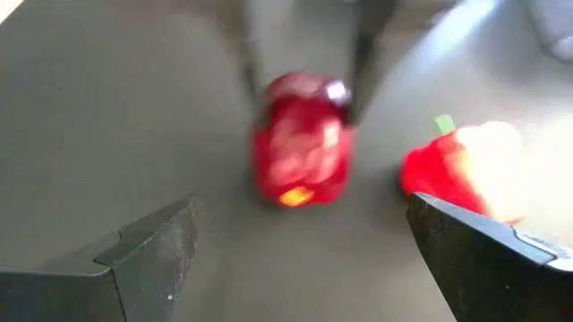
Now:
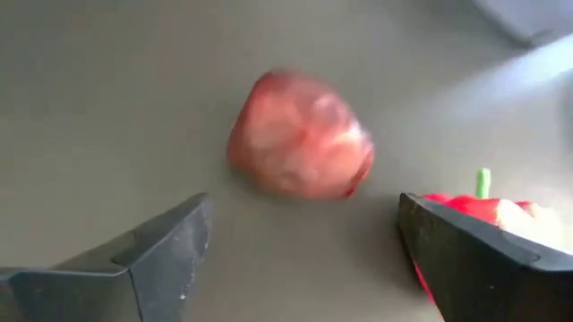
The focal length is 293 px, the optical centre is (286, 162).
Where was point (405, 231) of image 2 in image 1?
on the gripper
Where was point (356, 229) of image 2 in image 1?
[364, 195]
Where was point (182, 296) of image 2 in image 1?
on the gripper
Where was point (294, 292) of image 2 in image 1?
[338, 261]
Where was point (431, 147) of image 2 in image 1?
[391, 115]
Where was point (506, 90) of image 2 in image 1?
[427, 56]
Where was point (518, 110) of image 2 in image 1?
[443, 66]
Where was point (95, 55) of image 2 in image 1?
[109, 141]
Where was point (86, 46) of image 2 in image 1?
[99, 137]
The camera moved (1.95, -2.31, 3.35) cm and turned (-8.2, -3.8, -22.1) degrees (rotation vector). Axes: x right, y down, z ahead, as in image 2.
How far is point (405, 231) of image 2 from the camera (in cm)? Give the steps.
In image 1: it moves with the camera, so can't triangulate
Depth ≈ 10.4 cm
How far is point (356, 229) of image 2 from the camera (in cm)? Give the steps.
In image 1: (364, 195)
Lens distortion: small
With the camera's turn undone = (364, 195) rotated by (8.2, 3.8, 22.1) degrees = (373, 185)
Shift in y = 185 - 229 = -44 px
Pixels from centre = 185 - 162 = 23 px
Depth = (focal length · move down - pixels from centre · move ahead) / shift = (293 · (-2.31) - 23 · 3.35) / (-44) = (-676.83 - 77.05) / (-44) = -753.88 / (-44) = 17.1 cm
